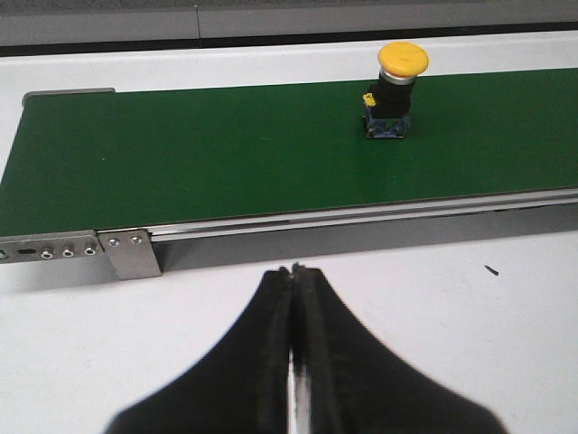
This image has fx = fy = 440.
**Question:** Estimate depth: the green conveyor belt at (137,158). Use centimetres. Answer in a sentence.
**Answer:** Seen from the camera, the green conveyor belt at (137,158) lies at a depth of 36.0 centimetres.

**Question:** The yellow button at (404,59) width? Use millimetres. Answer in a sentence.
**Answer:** The real-world width of the yellow button at (404,59) is close to 38 millimetres.

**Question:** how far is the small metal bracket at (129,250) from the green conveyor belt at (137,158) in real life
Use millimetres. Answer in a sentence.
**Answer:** The distance from the green conveyor belt at (137,158) to the small metal bracket at (129,250) is 76 millimetres.

